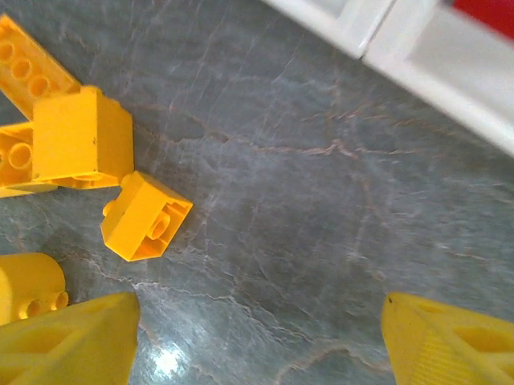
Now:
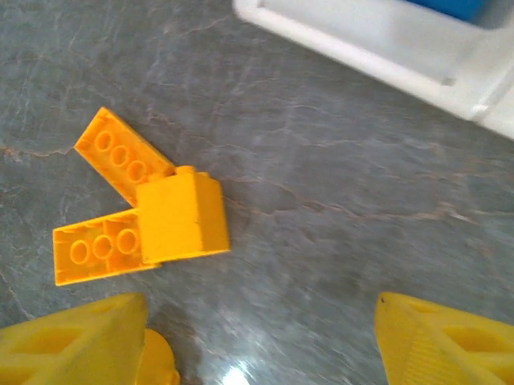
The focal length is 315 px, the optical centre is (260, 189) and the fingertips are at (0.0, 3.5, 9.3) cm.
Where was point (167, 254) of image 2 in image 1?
[60, 172]
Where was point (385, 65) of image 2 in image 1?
out of view
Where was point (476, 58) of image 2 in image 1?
out of view
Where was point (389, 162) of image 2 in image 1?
[293, 100]
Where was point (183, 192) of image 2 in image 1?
[84, 111]
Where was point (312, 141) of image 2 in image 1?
[224, 75]
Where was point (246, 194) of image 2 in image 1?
[156, 122]
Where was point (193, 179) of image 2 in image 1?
[96, 98]
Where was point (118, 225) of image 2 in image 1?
[13, 140]
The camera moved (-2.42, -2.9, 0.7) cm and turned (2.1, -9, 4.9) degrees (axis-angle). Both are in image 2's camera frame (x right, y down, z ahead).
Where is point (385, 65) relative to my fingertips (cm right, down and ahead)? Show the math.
Match in image 1: out of view, so can't triangulate
Depth ≈ 12.6 cm
Right of the camera = (x - centre x) * depth / focal length = (385 - 260) * 12.6 / 315 = 5.0 cm
Down from the camera = (y - centre y) * depth / focal length = (65 - 189) * 12.6 / 315 = -5.0 cm
Offset = (right, down, depth) - fingertips = (5.0, -5.0, 12.6) - (0.0, 3.5, 9.3) = (5.0, -8.5, 3.3) cm
If I closed now, would that point be between the fingertips? no
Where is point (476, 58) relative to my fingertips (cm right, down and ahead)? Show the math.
Match in image 1: out of view, so can't triangulate
Depth ≈ 10.5 cm
Right of the camera ≈ 7.3 cm
Down from the camera ≈ -4.5 cm
Offset = (right, down, depth) - fingertips = (7.3, -4.5, 10.5) - (0.0, 3.5, 9.3) = (7.3, -8.0, 1.2) cm
If I closed now, would that point be between the fingertips? no
